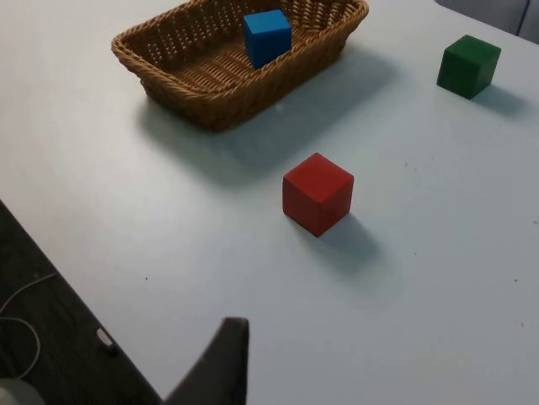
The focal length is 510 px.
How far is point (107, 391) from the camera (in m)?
1.228
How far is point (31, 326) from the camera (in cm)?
135.5
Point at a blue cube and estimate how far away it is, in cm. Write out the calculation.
Pixel: (266, 29)
Opposite edges: (245, 43), (290, 35)
Apparent size = sqrt((290 - 245)^2 + (43 - 35)^2) = 46 px
Actual size: about 5.8 cm
Distance from the camera = focal length * actual size / apparent size = 510 * 5.8 / 46 = 64.3 cm
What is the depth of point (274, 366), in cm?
41.3
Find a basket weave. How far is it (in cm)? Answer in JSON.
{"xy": [186, 54], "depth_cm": 69.4}
